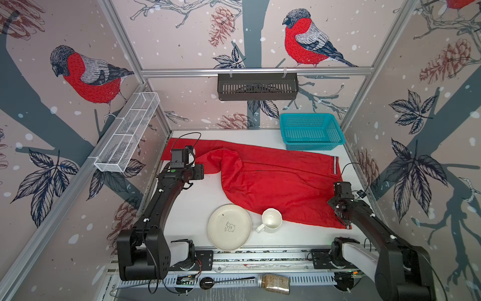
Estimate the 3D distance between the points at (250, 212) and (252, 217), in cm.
2.6
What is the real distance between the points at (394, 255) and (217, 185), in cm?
74.5
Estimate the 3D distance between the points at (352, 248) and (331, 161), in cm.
53.2
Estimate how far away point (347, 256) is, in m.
0.63
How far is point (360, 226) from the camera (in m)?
0.56
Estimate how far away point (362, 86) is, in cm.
101.8
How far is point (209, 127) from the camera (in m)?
1.29
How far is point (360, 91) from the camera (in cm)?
104.0
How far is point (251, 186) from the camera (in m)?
0.95
